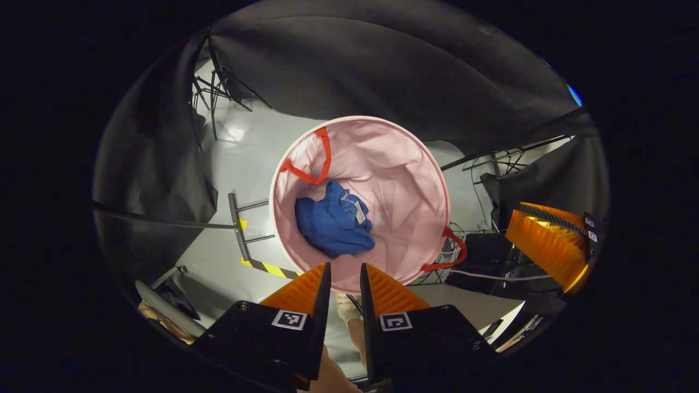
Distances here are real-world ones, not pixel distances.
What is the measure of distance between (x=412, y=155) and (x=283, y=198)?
0.305 m

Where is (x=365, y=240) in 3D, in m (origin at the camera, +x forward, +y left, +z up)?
(0.495, -0.049, -0.138)

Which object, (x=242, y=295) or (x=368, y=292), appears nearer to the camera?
(x=368, y=292)

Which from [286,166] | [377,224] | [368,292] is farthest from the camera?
[377,224]

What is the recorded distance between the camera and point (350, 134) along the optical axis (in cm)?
36.8

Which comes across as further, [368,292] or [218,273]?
[218,273]

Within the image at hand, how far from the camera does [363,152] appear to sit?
17.32 inches

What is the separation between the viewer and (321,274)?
121 millimetres

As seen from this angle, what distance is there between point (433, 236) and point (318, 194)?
1.283 ft

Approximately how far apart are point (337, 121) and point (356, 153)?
6.03 inches

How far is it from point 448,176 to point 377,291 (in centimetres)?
104.6

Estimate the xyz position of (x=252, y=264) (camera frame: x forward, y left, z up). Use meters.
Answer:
(0.610, 0.408, -0.313)

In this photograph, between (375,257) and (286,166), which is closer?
(286,166)

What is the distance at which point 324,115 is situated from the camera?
0.723 m

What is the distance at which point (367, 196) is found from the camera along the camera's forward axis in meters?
0.623

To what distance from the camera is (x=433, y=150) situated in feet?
3.035

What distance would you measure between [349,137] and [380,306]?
37.8cm

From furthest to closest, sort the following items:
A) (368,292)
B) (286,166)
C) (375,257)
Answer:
(375,257)
(286,166)
(368,292)

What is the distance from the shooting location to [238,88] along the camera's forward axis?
0.566m

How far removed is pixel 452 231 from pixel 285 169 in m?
0.901

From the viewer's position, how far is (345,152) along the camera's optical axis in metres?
0.436

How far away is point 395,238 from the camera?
0.441 metres

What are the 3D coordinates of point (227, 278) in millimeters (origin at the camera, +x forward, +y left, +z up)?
(569, 540, -401)
